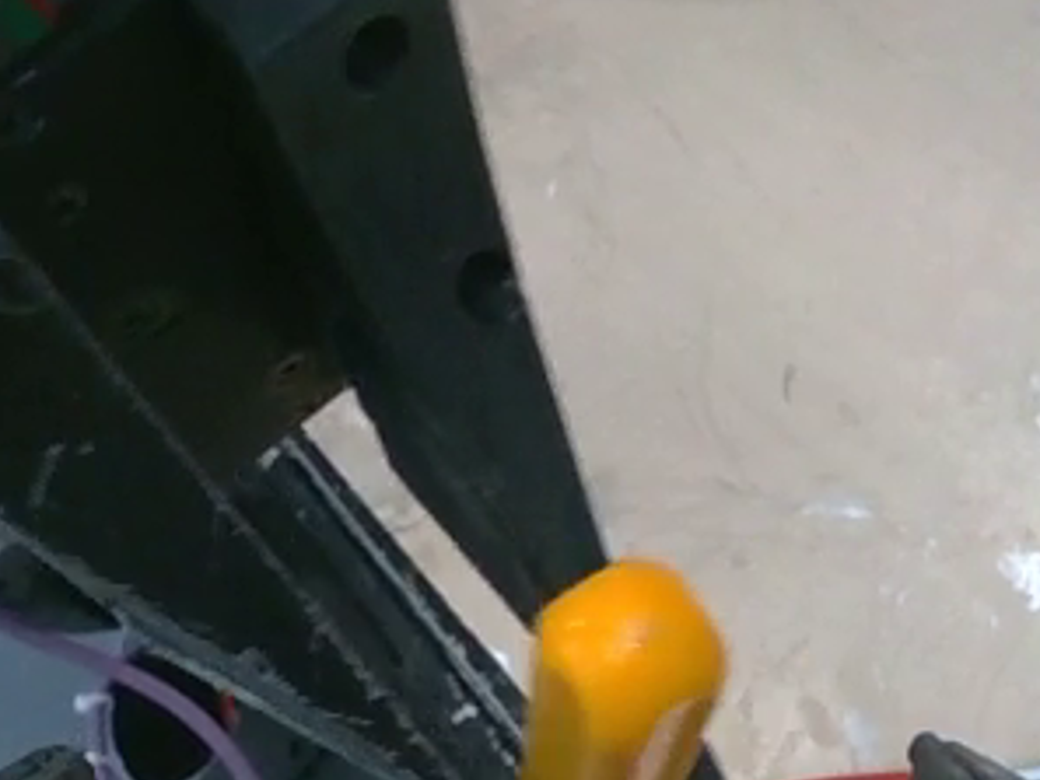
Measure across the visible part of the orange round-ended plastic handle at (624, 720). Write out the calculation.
Real size ≈ 1.6 cm
Endpoints: (530, 709), (701, 729)
Apparent size = √((701 - 530)² + (729 - 709)²) = 172 px
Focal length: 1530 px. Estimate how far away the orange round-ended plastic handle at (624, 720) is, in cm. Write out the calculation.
Depth = focal length · real size / apparent size = 1530 · 1.6 / 172 = 14.2 cm
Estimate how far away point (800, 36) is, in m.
0.53
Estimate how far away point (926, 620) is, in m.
0.44
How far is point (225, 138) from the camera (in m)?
0.16
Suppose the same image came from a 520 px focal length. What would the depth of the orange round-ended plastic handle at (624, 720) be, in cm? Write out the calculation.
Depth = focal length · real size / apparent size = 520 · 1.6 / 172 = 4.8 cm
